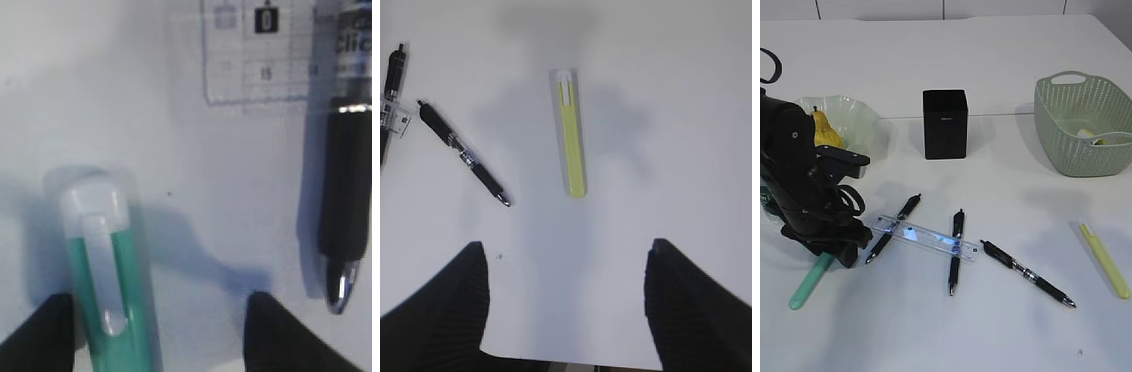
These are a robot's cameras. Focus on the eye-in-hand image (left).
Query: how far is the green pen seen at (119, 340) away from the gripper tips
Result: 1.2 centimetres.
